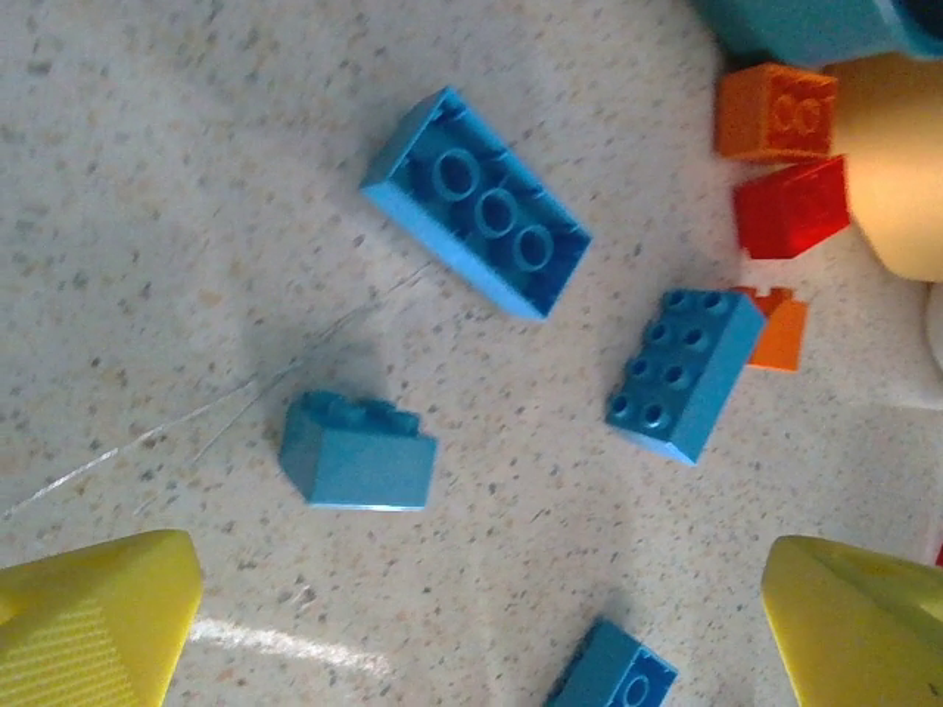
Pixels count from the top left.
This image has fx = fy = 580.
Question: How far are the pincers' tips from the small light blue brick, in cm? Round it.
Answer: 5

